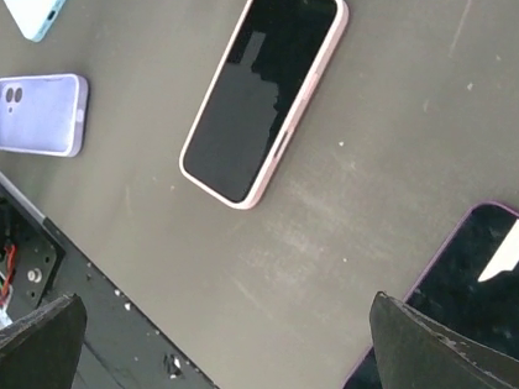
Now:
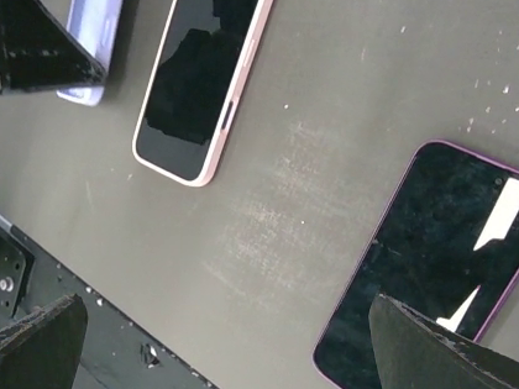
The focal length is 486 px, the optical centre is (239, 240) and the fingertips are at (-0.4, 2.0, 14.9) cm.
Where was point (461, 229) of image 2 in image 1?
[507, 292]
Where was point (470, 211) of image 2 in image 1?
[517, 276]
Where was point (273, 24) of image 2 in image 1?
[337, 60]
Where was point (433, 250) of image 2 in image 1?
[476, 308]
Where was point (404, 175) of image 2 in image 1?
[455, 231]
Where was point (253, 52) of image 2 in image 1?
[315, 86]
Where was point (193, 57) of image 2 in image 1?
[252, 82]
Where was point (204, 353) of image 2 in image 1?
[230, 372]
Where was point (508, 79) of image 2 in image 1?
out of view
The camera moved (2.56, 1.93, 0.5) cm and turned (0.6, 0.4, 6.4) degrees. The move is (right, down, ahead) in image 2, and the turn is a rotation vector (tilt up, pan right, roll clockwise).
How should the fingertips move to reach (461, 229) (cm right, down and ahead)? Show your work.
Same point in image 1: (507, 292)
Lens distortion: small
Without the rotation = (507, 292) rotated by (-0.6, -0.4, -6.4) degrees = (507, 267)
Disparity in x = 507 - 461 = 46 px
Pixels from centre = 507 - 239 = 268 px
Depth = (focal length × move right - pixels from centre × move ahead) / disparity = (486 × 2.56 - 268 × 0.5) / 46 = (1244.16 - 134) / 46 = 1110.16 / 46 = 24.1 cm
Right of the camera = (x - centre x) × depth / focal length = (461 - 239) × 24.1 / 486 = 11.0 cm
Down from the camera = (y - centre y) × depth / focal length = (229 - 240) × 24.1 / 486 = -0.5 cm
Offset = (right, down, depth) - fingertips = (11.0, -0.5, 24.1) - (-0.4, 2.0, 14.9) = (11.4, -2.5, 9.2) cm
Would the fingertips close on that exact spot? no
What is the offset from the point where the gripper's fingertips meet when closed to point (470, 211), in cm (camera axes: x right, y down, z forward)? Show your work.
Same point in image 1: (517, 276)
Lens distortion: small
Without the rotation = (517, 276) rotated by (-0.6, -0.4, -6.4) degrees = (515, 250)
Disparity in x = 515 - 470 = 45 px
Pixels from centre = 515 - 239 = 276 px
Depth = (focal length × move right - pixels from centre × move ahead) / disparity = (486 × 2.56 - 276 × 0.5) / 45 = (1244.16 - 138) / 45 = 1106.16 / 45 = 24.6 cm
Right of the camera = (x - centre x) × depth / focal length = (470 - 239) × 24.6 / 486 = 11.7 cm
Down from the camera = (y - centre y) × depth / focal length = (211 - 240) × 24.6 / 486 = -1.5 cm
Offset = (right, down, depth) - fingertips = (11.7, -1.5, 24.6) - (-0.4, 2.0, 14.9) = (12.1, -3.5, 9.7) cm
Would the fingertips close on that exact spot? no
